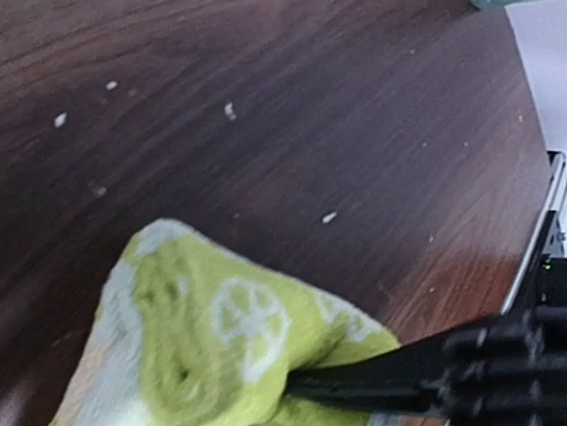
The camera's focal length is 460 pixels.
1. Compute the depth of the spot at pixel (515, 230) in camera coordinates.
380 millimetres or so.
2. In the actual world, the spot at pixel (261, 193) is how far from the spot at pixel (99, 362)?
Roughly 92 millimetres.
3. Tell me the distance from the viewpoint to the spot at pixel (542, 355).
57 millimetres.
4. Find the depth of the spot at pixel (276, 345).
Somewhere near 130 millimetres.
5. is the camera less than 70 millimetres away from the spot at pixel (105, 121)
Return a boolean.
False
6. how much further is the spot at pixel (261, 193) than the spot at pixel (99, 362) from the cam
Around 65 millimetres, I think.
